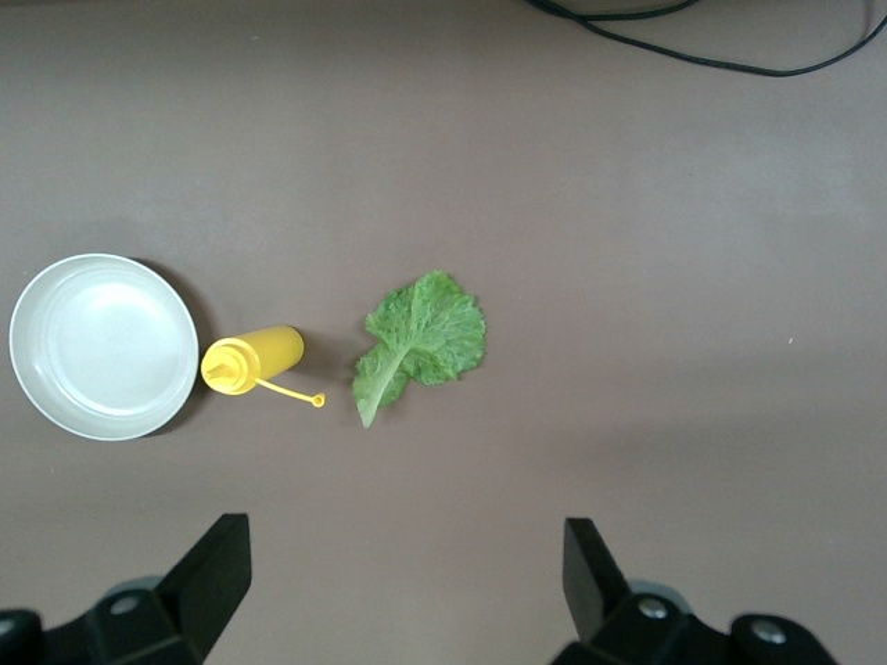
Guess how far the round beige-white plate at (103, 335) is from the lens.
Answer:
57.4 cm
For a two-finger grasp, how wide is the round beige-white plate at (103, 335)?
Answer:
19.5 cm
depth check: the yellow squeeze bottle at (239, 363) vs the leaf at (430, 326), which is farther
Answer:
The leaf
